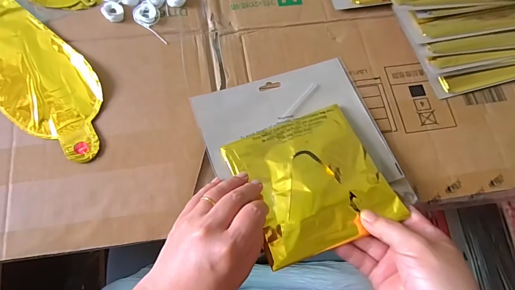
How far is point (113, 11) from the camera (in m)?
0.391
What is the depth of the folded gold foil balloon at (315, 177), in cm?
31.6
